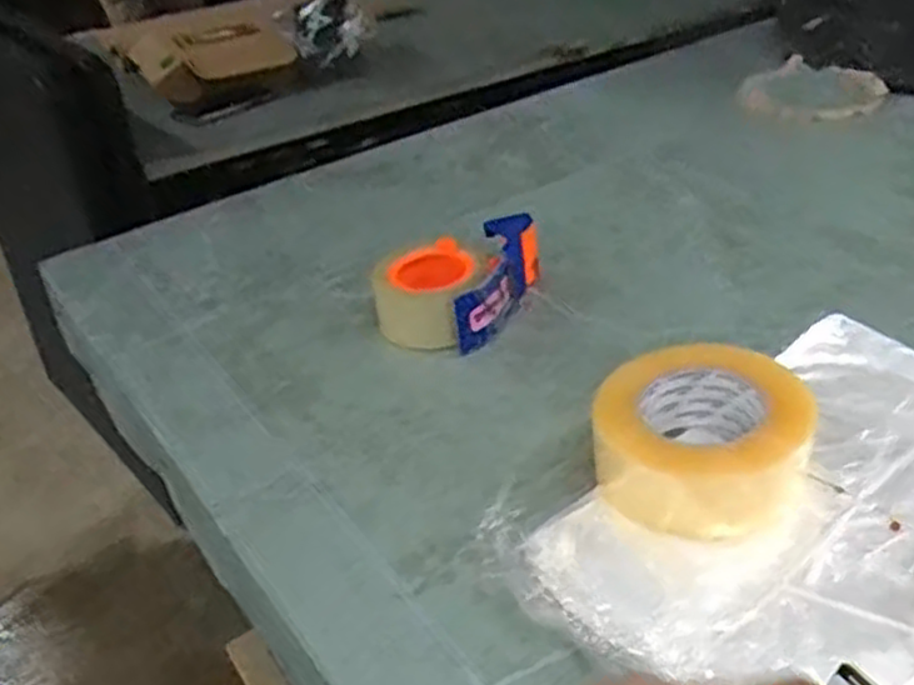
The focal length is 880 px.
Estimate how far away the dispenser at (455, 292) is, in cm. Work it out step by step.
Edge pixels: (377, 322), (539, 266)
Actual size ≈ 15.2 cm
Size in pixels = √((539 − 377)² + (322 − 266)²) = 171 px
Distance from the camera = focal length × actual size ÷ size in pixels = 880 × 15.2 ÷ 171 = 78.2 cm
